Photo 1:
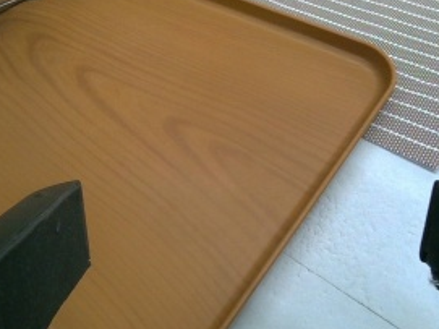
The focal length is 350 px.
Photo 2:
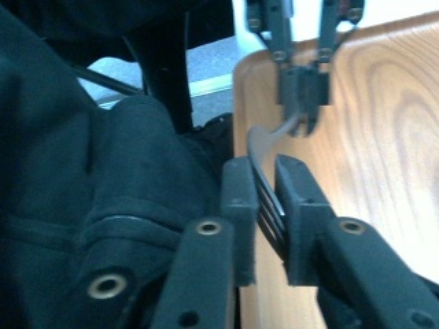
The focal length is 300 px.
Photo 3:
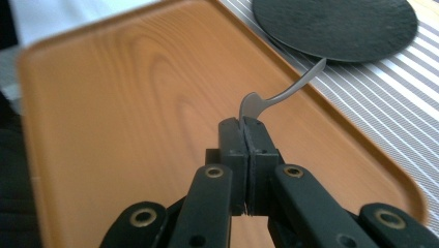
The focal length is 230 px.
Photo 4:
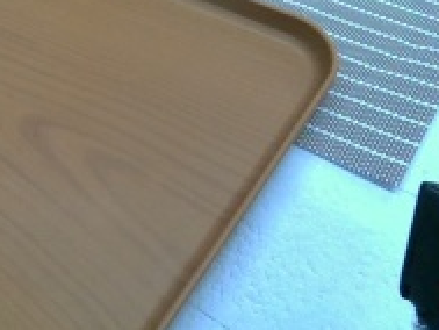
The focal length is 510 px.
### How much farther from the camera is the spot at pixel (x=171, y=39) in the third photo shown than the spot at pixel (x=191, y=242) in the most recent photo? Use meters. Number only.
0.085

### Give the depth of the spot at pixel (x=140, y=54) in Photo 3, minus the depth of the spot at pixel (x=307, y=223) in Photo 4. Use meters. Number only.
0.058

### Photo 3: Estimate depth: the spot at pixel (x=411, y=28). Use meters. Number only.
0.274

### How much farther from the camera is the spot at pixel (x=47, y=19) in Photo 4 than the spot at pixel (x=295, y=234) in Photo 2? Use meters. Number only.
0.195

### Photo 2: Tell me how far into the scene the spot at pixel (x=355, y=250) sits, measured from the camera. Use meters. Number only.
0.061

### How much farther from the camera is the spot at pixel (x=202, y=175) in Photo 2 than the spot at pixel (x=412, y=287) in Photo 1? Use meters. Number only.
0.094

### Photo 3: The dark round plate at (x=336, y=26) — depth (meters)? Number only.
0.297

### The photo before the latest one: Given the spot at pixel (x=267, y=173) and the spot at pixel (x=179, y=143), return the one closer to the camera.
spot at pixel (x=267, y=173)

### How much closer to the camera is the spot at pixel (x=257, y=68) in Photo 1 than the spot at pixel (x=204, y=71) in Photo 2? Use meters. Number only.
1.299

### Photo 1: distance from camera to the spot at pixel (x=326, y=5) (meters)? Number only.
0.287

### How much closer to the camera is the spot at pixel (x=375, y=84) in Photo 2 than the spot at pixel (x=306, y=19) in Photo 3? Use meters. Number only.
0.052

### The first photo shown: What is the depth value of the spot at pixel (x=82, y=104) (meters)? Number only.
0.259

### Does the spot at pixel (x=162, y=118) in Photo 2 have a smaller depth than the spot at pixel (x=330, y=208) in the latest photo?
No.

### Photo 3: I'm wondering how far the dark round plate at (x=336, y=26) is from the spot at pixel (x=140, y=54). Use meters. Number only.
0.257

